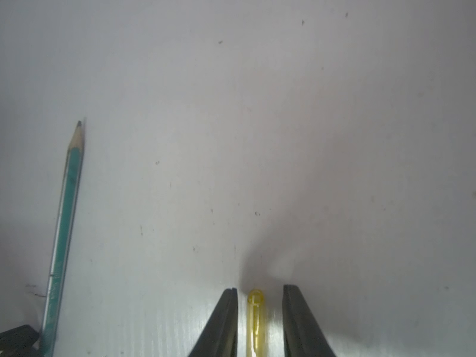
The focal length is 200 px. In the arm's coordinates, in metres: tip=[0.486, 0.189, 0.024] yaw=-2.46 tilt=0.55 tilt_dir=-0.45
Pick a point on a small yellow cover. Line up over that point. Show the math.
Small yellow cover: at (256, 318)
Going straight down, the gripper lands at: (253, 293)
Error right in the image ≈ 0.002 m
Error up in the image ≈ -0.012 m
Image right, in the arm's axes = (cos(yaw), sin(yaw)) = (cos(-2.46), sin(-2.46)) = (-0.777, -0.630)
Image up, in the arm's axes = (-sin(yaw), cos(yaw)) = (0.630, -0.777)
Move = error right * image right + error up * image up = 0.002 * (-0.777, -0.630) + (-0.012) * (0.630, -0.777) = (-0.009, 0.008) m
New position = tip + move = (0.486, 0.189) + (-0.009, 0.008) = (0.477, 0.197) m
Length of the move = sqrt((-0.009)^2 + 0.008^2) = 0.012 m
Already lined up (within 0.02 m)? 0.012 < 0.02, so yes
